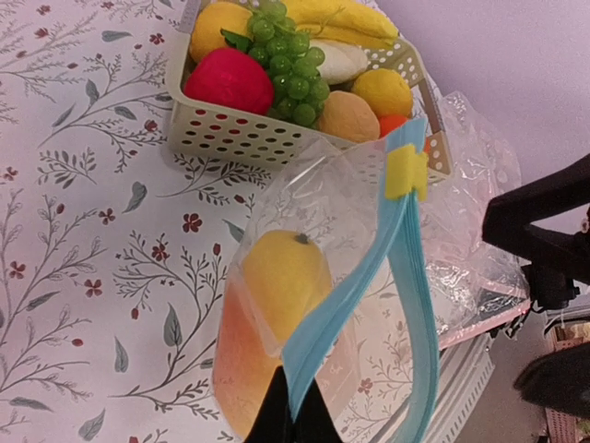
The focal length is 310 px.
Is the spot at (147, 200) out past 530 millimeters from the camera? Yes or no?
No.
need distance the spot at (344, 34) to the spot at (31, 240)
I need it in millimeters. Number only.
355
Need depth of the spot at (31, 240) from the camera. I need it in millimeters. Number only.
175
